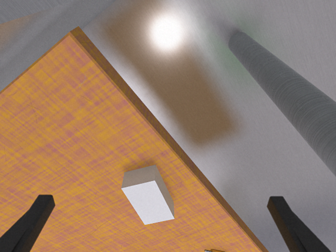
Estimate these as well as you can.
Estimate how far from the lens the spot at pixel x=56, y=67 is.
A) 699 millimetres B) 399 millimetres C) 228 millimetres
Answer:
C
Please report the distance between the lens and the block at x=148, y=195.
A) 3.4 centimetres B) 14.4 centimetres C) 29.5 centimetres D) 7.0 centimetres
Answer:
C
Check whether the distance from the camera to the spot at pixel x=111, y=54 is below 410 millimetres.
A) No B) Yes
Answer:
A
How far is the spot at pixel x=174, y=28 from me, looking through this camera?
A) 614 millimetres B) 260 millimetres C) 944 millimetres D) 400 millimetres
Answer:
C
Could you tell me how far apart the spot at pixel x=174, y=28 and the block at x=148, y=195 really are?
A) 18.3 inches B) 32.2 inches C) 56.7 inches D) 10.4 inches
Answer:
B
